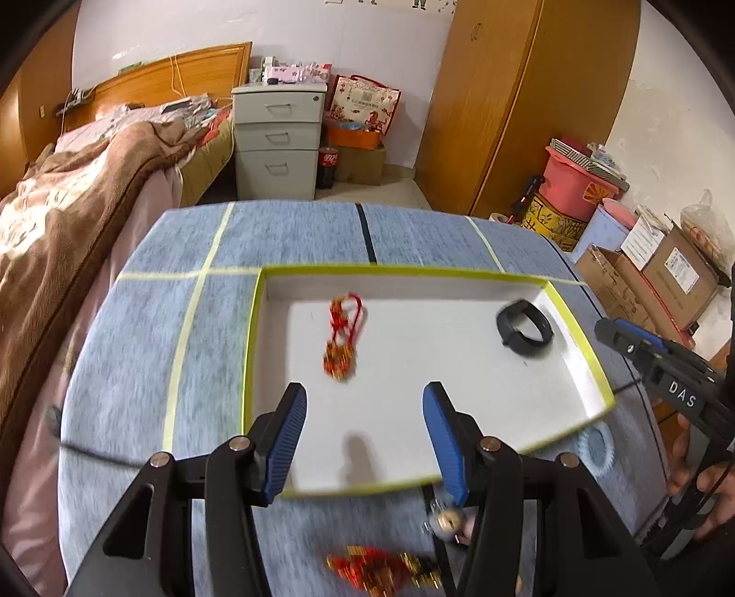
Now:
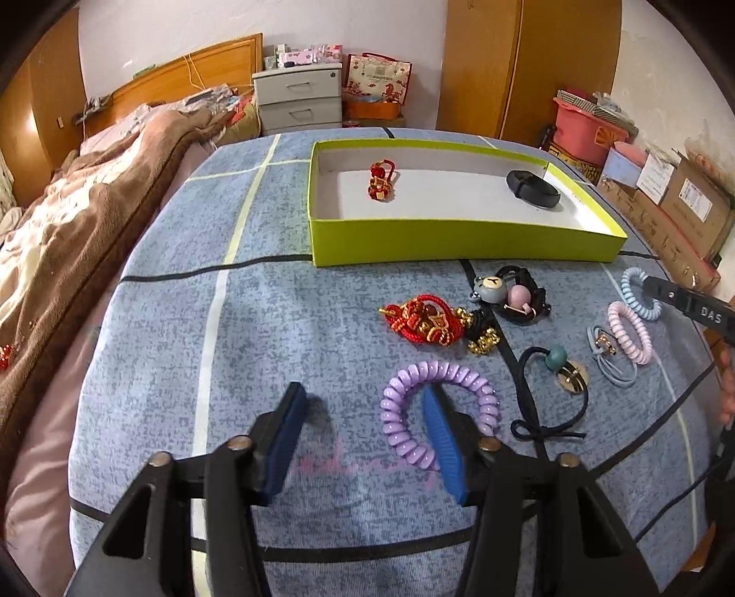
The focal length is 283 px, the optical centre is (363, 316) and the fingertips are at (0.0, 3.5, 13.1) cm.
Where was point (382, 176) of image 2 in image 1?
[345, 330]
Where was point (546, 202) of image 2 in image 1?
[537, 352]
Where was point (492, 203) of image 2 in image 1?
[473, 364]
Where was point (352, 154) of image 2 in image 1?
[308, 282]
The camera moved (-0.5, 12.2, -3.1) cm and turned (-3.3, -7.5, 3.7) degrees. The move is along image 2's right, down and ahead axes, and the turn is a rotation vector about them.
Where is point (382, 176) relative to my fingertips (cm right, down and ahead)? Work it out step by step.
Match in image 1: (345, 330)
Lens distortion: too large to triangulate
Depth by eye ≈ 23.2 cm
Right of the camera ≈ 1.8 cm
Down from the camera ≈ -12.6 cm
From the fingertips = (right, down, depth) - fingertips = (1.8, -12.6, 23.2) - (0.0, 3.5, 13.1) = (1.8, -16.1, 10.1) cm
Between the fingers? no
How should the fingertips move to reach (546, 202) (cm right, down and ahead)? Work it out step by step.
Match in image 1: (537, 352)
Lens distortion: too large to triangulate
Depth by eye ≈ 22.3 cm
Right of the camera ≈ 18.3 cm
Down from the camera ≈ -11.4 cm
From the fingertips = (right, down, depth) - fingertips = (18.3, -11.4, 22.3) - (0.0, 3.5, 13.1) = (18.3, -14.9, 9.2) cm
Between the fingers? no
